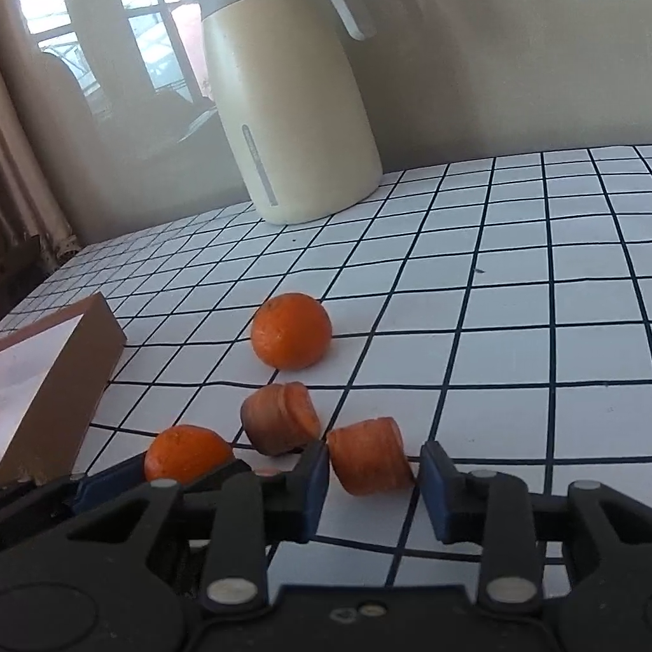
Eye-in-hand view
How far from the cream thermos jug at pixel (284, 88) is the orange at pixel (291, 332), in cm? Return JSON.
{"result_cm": 24.4}
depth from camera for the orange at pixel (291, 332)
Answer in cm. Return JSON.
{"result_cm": 23.1}
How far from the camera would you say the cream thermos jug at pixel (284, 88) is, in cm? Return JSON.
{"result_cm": 35.1}
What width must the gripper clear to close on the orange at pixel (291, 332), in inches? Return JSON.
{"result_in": 1.6}
